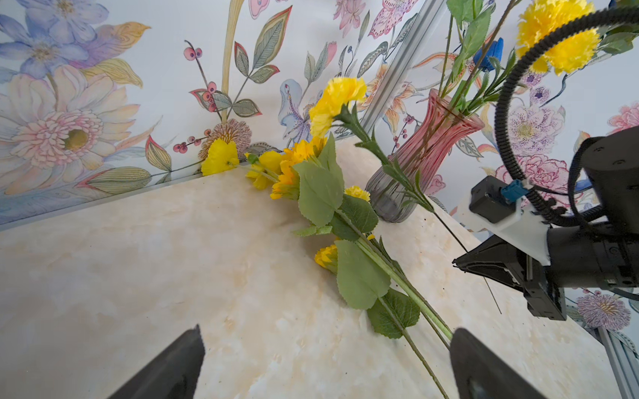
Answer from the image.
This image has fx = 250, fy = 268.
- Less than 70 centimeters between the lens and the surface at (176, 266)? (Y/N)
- Y
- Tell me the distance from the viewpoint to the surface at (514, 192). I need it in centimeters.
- Maybe 22.1 centimeters.
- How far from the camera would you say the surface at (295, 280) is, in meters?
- 0.319 meters, roughly.
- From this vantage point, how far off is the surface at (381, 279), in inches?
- 12.8 inches from the camera.
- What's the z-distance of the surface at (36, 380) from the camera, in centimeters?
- That's 18.2 centimeters.
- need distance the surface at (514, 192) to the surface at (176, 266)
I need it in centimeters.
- About 33.7 centimeters apart.
